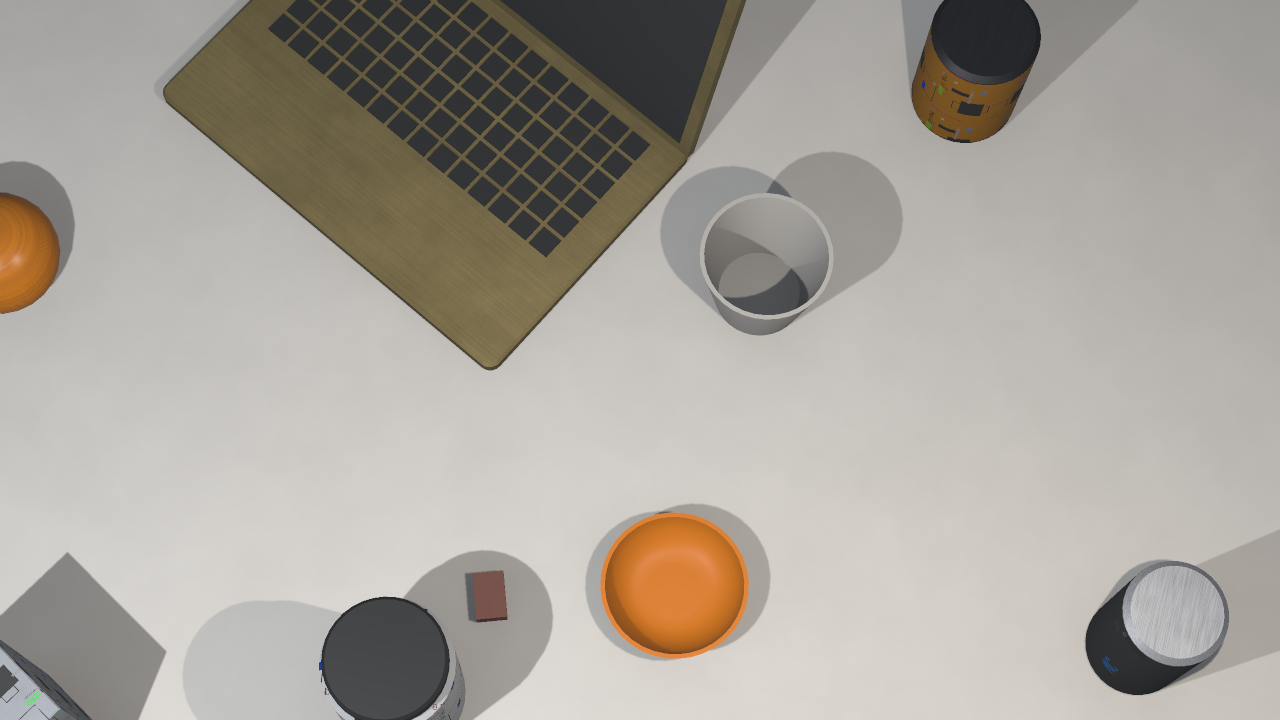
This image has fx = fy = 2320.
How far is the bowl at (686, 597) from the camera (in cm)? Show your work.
Real size ≈ 9.7 cm
Opposite edges: (622, 533), (726, 637)
Apparent size = √((726 − 622)² + (637 − 533)²) = 147 px
Depth = focal length × real size ÷ apparent size = 2320 × 9.7 ÷ 147 = 153.1 cm
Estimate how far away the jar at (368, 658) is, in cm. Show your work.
Real size ≈ 8.2 cm
Opposite edges: (320, 658), (457, 658)
Apparent size = 457 − 320 = 137 px
Depth = focal length × real size ÷ apparent size = 2320 × 8.2 ÷ 137 = 138.9 cm
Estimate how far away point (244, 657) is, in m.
1.534
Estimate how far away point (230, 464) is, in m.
1.572
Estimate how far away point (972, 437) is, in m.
1.588
